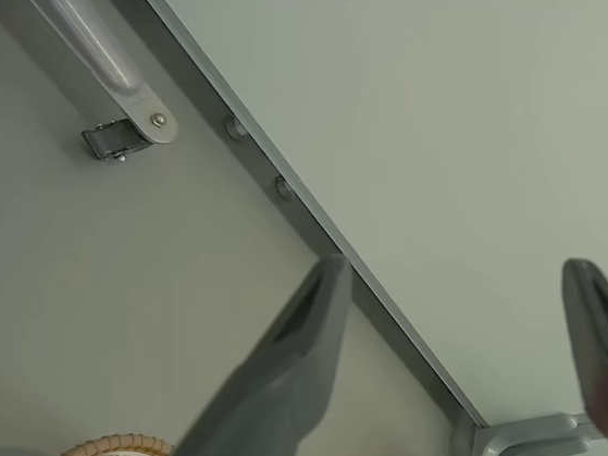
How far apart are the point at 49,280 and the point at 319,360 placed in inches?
19.73

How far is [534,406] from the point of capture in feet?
2.681

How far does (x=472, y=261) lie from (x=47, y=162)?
48.7 centimetres

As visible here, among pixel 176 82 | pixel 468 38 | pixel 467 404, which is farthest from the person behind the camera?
pixel 467 404

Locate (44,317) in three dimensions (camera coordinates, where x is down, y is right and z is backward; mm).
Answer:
(79, -221, -523)

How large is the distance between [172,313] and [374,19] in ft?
1.237

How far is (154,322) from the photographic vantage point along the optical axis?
59.5cm

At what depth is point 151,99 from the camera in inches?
23.07

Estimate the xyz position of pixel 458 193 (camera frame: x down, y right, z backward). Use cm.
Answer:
(-4.4, 18.8, -63.1)

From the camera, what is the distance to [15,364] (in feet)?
1.618

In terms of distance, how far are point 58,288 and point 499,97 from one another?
0.468 meters

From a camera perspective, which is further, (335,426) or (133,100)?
(335,426)

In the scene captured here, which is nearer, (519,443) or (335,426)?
(335,426)

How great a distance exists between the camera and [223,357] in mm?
638

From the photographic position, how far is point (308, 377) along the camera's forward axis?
0.280 feet

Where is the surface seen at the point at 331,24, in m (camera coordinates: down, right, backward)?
(-0.214, 0.030, -0.571)

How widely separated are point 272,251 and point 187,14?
11.92 inches

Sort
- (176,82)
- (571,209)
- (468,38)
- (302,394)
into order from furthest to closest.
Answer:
(176,82) → (571,209) → (468,38) → (302,394)

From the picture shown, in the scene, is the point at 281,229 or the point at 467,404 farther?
the point at 467,404

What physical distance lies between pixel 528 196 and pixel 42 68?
53.0 centimetres

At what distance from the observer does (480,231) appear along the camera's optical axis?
65.2 cm

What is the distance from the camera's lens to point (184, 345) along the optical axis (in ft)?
1.999

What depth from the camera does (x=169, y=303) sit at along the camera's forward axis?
61.3 cm
